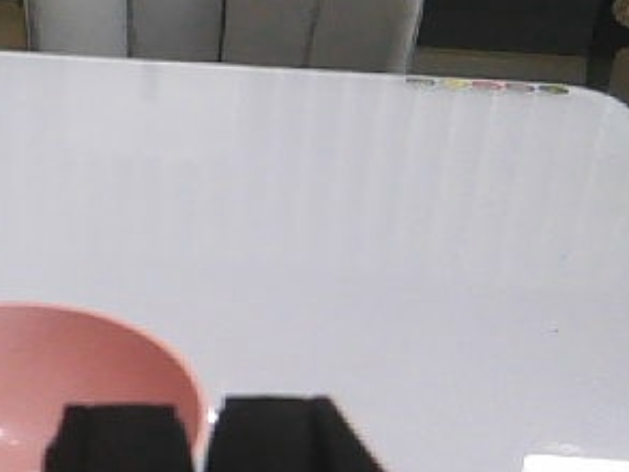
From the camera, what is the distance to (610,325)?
1.837 ft

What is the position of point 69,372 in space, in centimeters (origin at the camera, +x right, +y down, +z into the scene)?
(-9.1, 5.1, 38.7)

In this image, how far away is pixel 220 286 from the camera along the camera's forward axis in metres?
0.545

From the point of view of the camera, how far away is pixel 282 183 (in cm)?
67.8

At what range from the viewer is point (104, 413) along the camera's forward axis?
10.8 cm

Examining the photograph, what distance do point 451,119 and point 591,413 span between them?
14.86 inches

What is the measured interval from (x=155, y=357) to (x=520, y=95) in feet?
1.934

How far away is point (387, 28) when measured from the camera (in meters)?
1.234

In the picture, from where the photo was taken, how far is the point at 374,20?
1.243 meters

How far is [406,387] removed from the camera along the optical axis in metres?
0.484

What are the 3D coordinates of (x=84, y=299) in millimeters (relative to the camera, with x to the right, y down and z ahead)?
(-113, 32, 516)

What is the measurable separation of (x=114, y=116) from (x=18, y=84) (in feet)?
0.328

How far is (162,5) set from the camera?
1312 mm

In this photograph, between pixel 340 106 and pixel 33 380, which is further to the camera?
pixel 340 106

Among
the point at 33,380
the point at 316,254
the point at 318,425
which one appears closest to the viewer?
the point at 318,425

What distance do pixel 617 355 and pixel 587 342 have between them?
0.015m

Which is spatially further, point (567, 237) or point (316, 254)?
point (567, 237)

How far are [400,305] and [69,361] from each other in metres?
0.212

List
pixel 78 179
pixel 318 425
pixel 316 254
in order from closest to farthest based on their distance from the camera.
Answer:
1. pixel 318 425
2. pixel 316 254
3. pixel 78 179

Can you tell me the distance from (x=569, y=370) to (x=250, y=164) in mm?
268

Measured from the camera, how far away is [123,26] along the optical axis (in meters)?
1.296

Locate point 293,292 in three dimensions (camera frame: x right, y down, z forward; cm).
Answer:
(-1.1, 2.9, 54.8)

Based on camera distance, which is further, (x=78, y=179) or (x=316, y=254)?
(x=78, y=179)
